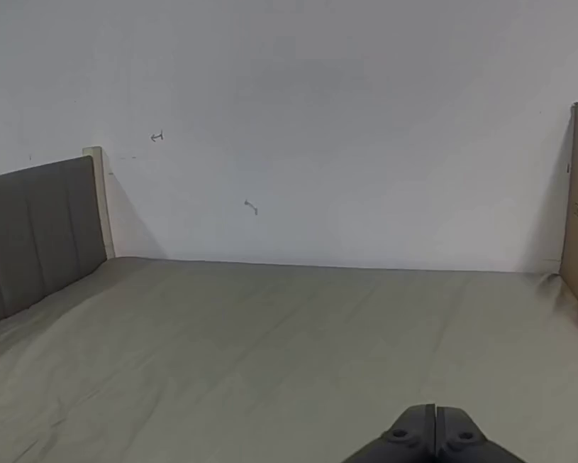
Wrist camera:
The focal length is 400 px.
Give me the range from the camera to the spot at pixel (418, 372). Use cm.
About 62.7 cm
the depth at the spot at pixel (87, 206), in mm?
About 1335 mm
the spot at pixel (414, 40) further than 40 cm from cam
Yes
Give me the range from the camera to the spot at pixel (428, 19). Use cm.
About 94.4 cm
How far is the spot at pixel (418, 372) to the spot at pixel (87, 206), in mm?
About 1204 mm
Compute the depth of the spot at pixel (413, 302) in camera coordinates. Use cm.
About 89.3 cm
